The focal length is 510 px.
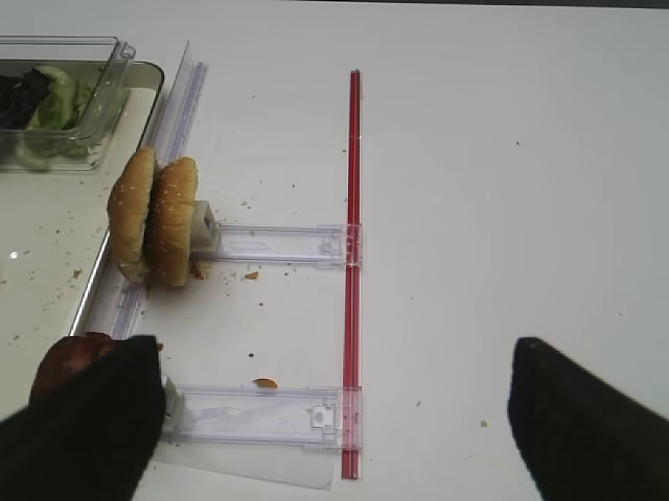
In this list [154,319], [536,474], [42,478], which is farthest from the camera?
[154,319]

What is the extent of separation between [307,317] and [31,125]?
31.6 cm

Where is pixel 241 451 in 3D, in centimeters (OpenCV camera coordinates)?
(-5.9, 13.4, 31.7)

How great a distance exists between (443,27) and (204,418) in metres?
0.493

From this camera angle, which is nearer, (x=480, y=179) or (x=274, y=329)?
(x=274, y=329)

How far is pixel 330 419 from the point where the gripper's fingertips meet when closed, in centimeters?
22.6

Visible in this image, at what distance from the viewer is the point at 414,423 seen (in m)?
0.328

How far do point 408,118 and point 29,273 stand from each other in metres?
0.354

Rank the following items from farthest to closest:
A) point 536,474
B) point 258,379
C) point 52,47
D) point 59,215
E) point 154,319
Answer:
point 52,47
point 59,215
point 154,319
point 258,379
point 536,474

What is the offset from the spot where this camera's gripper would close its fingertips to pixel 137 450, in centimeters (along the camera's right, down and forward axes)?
(-4.1, 1.1, -1.3)

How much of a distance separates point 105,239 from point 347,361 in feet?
0.672

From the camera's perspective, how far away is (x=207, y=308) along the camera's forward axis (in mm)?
375

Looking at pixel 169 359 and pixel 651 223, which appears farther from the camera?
pixel 651 223

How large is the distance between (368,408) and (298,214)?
0.171 metres

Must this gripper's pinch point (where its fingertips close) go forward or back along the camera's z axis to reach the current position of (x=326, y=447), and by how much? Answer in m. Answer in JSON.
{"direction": "forward", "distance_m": 0.199}

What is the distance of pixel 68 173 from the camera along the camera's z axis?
451 mm

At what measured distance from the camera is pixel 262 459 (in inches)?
12.37

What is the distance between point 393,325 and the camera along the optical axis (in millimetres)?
369

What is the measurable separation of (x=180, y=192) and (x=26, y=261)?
6.12 inches

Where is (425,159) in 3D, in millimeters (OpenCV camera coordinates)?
(82, -70, 470)

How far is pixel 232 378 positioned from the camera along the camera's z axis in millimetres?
344

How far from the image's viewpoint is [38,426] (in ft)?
0.260

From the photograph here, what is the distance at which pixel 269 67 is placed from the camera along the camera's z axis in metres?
0.549

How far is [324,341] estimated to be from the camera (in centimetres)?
36.1

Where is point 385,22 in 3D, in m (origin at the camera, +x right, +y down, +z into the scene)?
(0.056, -0.250, 0.602)

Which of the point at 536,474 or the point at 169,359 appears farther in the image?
the point at 169,359

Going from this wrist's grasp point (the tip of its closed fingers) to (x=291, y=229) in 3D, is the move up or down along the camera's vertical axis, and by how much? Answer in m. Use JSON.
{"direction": "up", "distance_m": 0.038}
